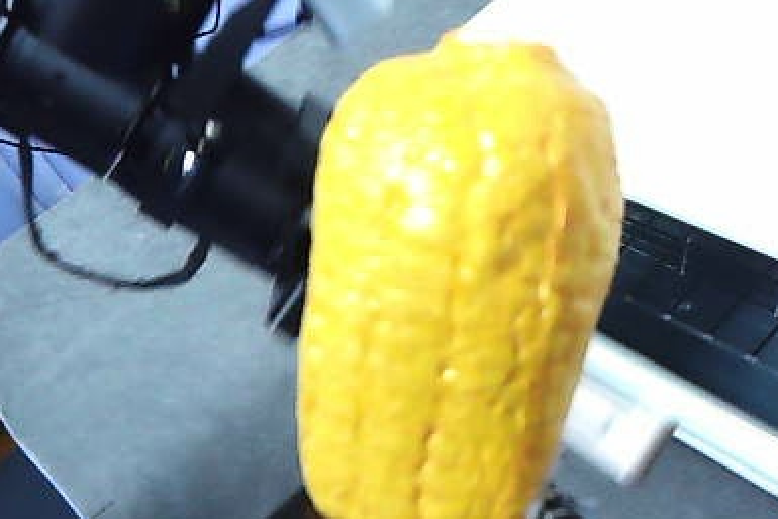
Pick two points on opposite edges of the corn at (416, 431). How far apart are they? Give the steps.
True size ≈ 3.3 cm
Edges: (297, 420), (559, 445)
Size in pixels = √((559 - 297)² + (445 - 420)²) = 263 px
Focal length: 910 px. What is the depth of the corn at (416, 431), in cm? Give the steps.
Distance = focal length · true size / size in pixels = 910 · 3.3 / 263 = 11.4 cm
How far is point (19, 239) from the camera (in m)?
0.802
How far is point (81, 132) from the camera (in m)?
0.307
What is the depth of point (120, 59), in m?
0.296
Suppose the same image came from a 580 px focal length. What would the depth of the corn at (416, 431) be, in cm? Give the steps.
Distance = focal length · true size / size in pixels = 580 · 3.3 / 263 = 7.3 cm
